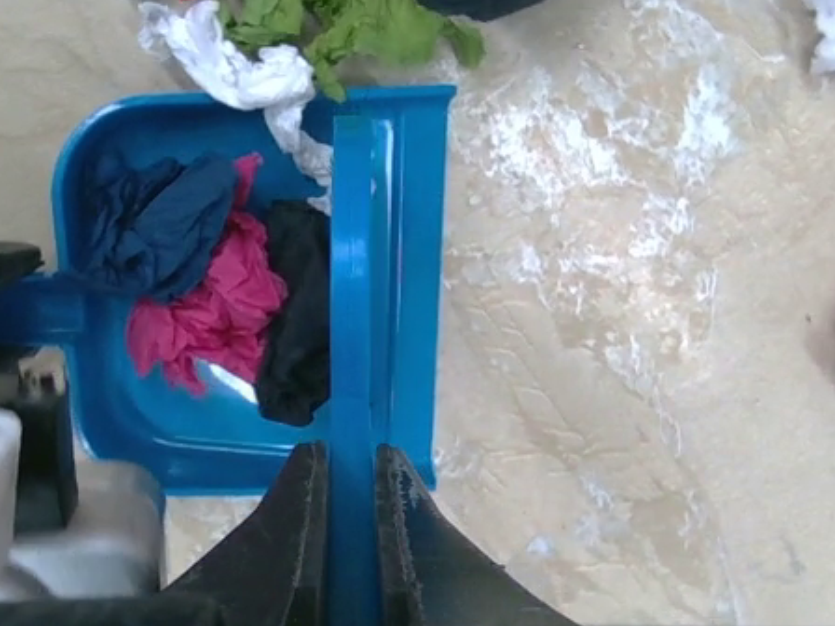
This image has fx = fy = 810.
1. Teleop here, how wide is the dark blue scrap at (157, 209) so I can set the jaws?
4.0 cm
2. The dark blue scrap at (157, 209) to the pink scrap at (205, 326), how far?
3.5 cm
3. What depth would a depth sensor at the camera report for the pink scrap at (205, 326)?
23.3 cm
